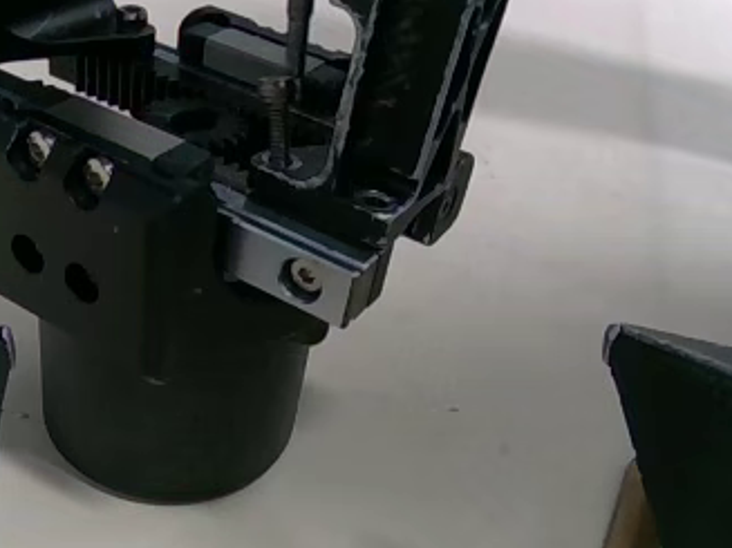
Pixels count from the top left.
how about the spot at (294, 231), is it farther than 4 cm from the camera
Yes
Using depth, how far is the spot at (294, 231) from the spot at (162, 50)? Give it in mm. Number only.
60
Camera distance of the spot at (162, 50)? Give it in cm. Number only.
14.8
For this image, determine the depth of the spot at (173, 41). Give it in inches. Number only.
12.0
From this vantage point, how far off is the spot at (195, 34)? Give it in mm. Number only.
141
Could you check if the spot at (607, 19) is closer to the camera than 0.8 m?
Yes
